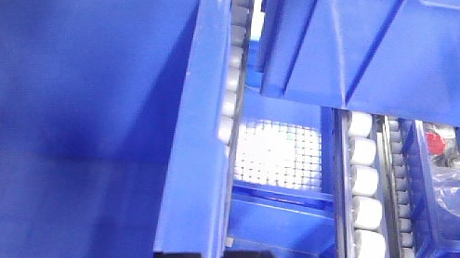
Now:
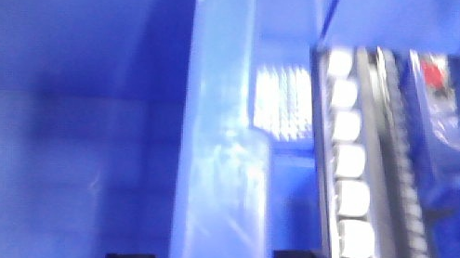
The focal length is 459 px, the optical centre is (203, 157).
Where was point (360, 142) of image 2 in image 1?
[377, 196]
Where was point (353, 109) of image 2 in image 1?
[371, 166]
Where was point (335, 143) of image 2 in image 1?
[355, 195]
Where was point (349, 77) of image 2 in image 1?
[369, 137]
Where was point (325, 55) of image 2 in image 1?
[347, 117]
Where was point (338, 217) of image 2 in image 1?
out of view
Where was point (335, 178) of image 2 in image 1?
[355, 227]
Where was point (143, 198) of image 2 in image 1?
hidden
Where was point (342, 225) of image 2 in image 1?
out of view
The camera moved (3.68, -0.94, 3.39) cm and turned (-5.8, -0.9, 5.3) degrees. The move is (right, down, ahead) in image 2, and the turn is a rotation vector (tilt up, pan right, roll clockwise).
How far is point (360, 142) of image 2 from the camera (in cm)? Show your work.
In image 1: (377, 196)
Lens distortion: small
With the camera's turn undone = (377, 196) rotated by (5.8, 0.9, -5.3) degrees = (386, 133)
Shift in x = 386 - 360 = 26 px
Pixels from centre = 386 - 203 = 183 px
Depth = (focal length × move right - pixels from centre × move ahead) / shift = (459 × 3.68 - 183 × 3.39) / 26 = (1689.12 - 620.37) / 26 = 1068.75 / 26 = 41.1 cm
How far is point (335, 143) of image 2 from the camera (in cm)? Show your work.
In image 1: (355, 195)
Lens distortion: small
With the camera's turn undone = (355, 195) rotated by (5.8, 0.9, -5.3) degrees = (363, 134)
Shift in x = 363 - 335 = 28 px
Pixels from centre = 363 - 203 = 160 px
Depth = (focal length × move right - pixels from centre × move ahead) / shift = (459 × 3.68 - 160 × 3.39) / 28 = (1689.12 - 542.4) / 28 = 1146.72 / 28 = 41.0 cm
